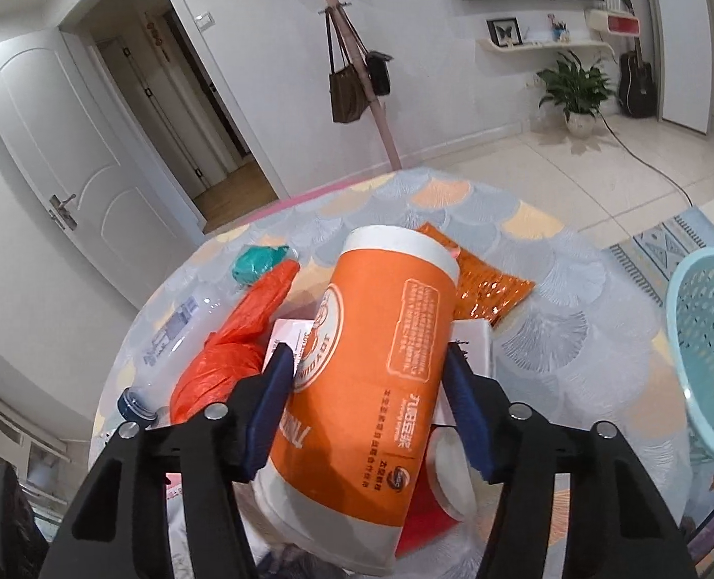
### Please tell me the depth of the spot at x=362, y=505 as seen from the camera.
0.084m

### I'm wondering how far the spot at x=479, y=152 is from the spot at x=362, y=505.
1.857m

### is the spot at x=479, y=152 behind the spot at x=562, y=199 depth-wise
Yes or no?
yes

### How far is the spot at x=377, y=269 from the spot at x=601, y=228?
1.343m

### How far does the spot at x=355, y=193 sit from the spot at x=265, y=431?
0.282m

### How far away from the viewer does the spot at x=377, y=269 sit?
0.114m

### Let me know the depth of the spot at x=355, y=193.
0.323m

